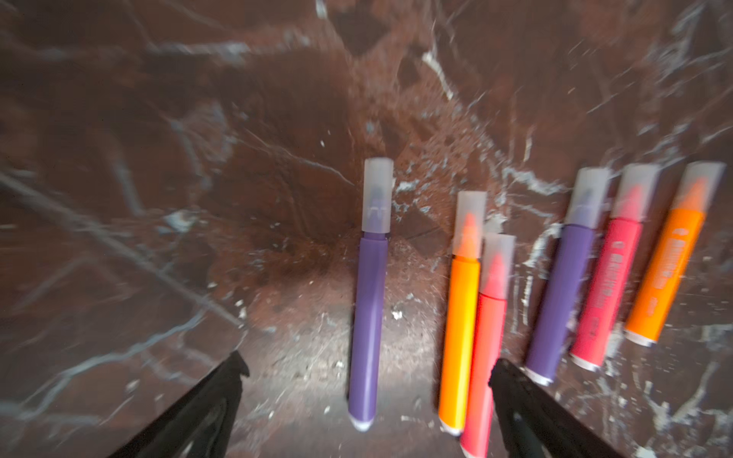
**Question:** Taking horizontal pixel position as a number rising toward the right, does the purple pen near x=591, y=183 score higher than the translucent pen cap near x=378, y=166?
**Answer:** yes

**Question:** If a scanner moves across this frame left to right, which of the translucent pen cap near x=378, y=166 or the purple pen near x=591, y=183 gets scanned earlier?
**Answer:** the translucent pen cap

